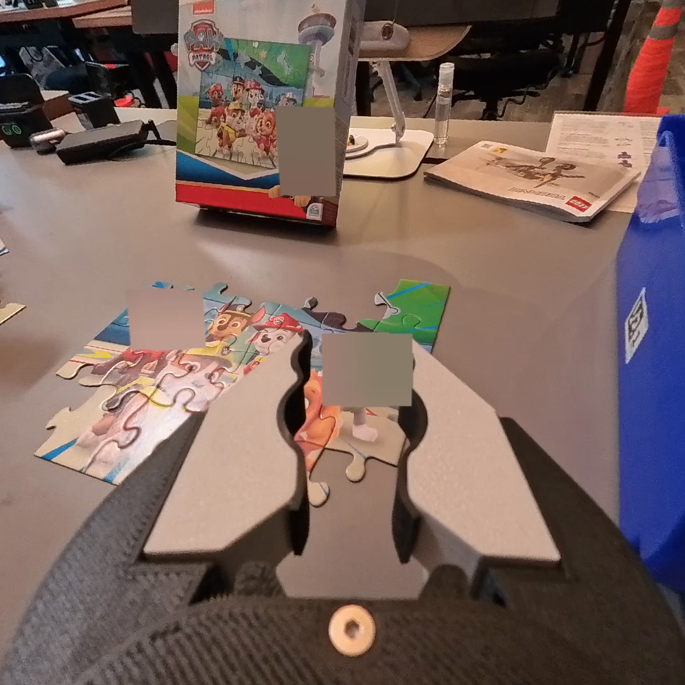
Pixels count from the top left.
Now find how far the spot at pixel column 311, row 611 is from the spot at pixel column 375, row 630. In mm, please. Answer in JSON. Answer: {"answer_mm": 9}
What's the depth to the spot at pixel column 125, row 207? In mm, please. Answer in JSON. Answer: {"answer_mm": 494}
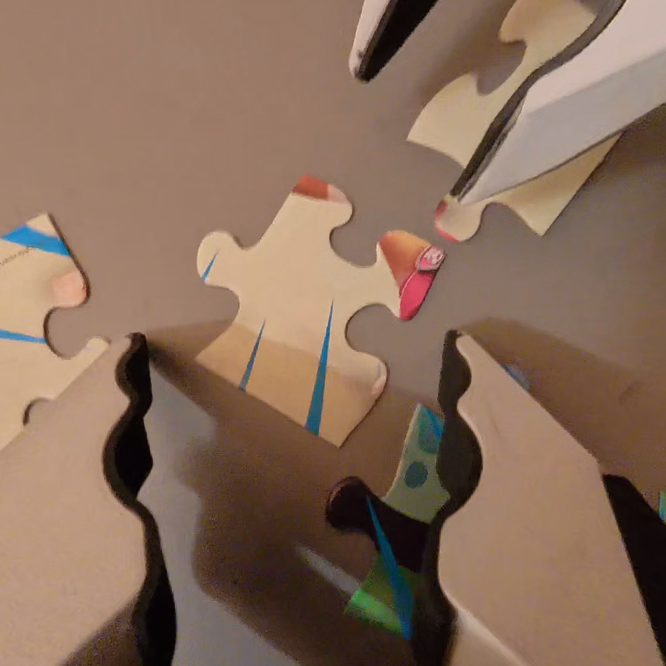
Now find how far the spot at pixel column 6, row 513 is from the spot at pixel column 288, row 204. In mm, please. Answer in JSON. Answer: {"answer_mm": 106}
What's the depth to the spot at pixel column 479, row 660? In mm, please. Answer in JSON. Answer: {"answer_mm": 64}
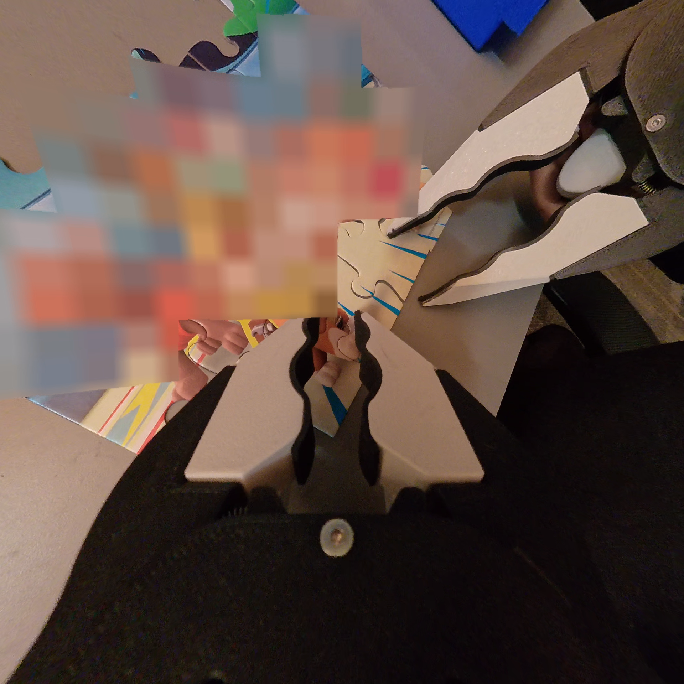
Now find how far the spot at pixel column 195, row 489 is from the spot at pixel column 638, row 327. In mm, please. Answer in JSON. Answer: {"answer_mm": 471}
What's the depth to the spot at pixel column 19, row 437? In mm, please. Answer in JSON. Answer: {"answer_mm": 106}
